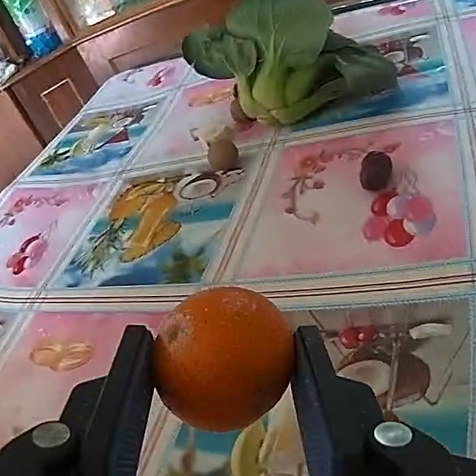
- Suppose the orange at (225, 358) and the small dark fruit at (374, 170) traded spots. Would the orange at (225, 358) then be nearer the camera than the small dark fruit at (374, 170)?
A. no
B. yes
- A. no
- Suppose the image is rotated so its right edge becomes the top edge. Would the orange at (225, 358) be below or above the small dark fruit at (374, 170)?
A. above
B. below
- B. below
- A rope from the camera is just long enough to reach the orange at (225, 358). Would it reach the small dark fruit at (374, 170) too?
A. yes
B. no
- B. no
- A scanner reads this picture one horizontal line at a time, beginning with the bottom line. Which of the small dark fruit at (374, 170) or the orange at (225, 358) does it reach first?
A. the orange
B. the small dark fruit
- A. the orange
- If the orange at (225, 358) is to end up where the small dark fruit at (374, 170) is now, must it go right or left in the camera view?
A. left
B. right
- B. right
